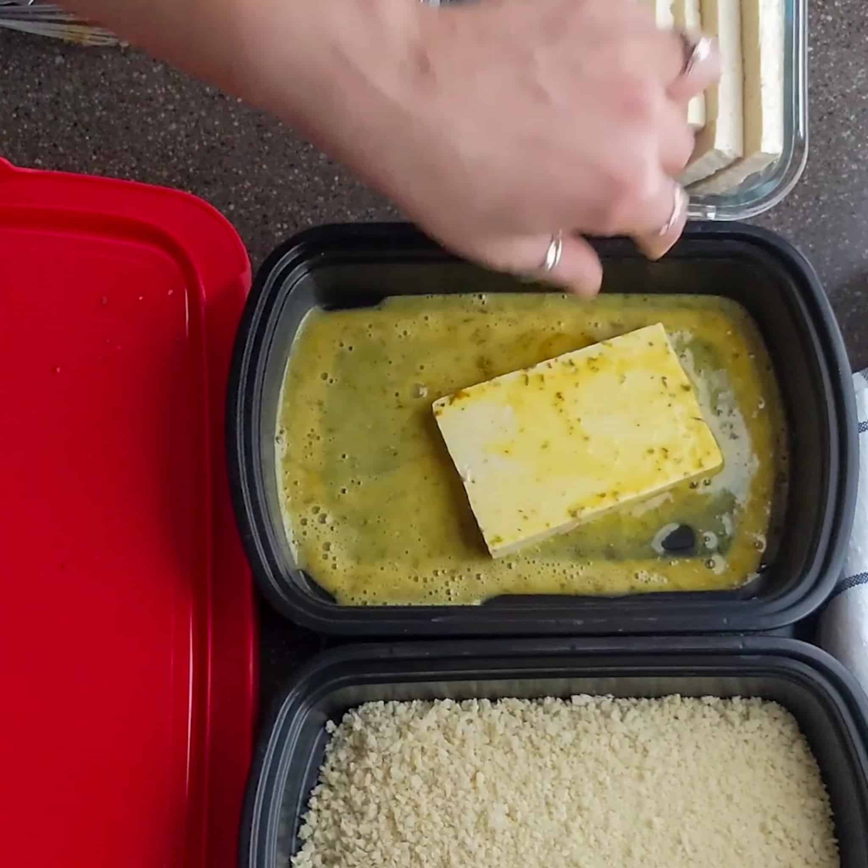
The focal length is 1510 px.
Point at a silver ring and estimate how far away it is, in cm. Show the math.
Location: (675, 209)
Edge pixels: (666, 234), (682, 188)
Size in pixels = √((682 − 666)² + (234 − 188)²) = 49 px
True size ≈ 1.4 cm
Depth = focal length × true size ÷ size in pixels = 1510 × 1.4 ÷ 49 = 43.1 cm
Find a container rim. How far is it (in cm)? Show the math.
Location: (547, 608)
Edge pixels: (230, 439), (855, 491)
Size in pixels = √((855 − 230)² + (491 − 439)²) = 627 px
True size ≈ 22.2 cm
Depth = focal length × true size ÷ size in pixels = 1510 × 22.2 ÷ 627 = 53.5 cm
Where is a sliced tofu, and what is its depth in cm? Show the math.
Location: (576, 438)
Edge pixels: (462, 477), (694, 396)
Size in pixels = √((694 − 462)² + (477 − 396)²) = 246 px
True size ≈ 9.4 cm
Depth = focal length × true size ÷ size in pixels = 1510 × 9.4 ÷ 246 = 57.7 cm
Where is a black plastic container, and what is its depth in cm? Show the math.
Location: (627, 272)
Edge pixels: (232, 402), (852, 445)
Size in pixels = √((852 − 232)² + (445 − 402)²) = 621 px
True size ≈ 23.0 cm
Depth = focal length × true size ÷ size in pixels = 1510 × 23.0 ÷ 621 = 55.9 cm
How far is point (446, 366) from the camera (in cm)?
59.8
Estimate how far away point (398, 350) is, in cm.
59.8
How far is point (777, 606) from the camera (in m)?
0.53
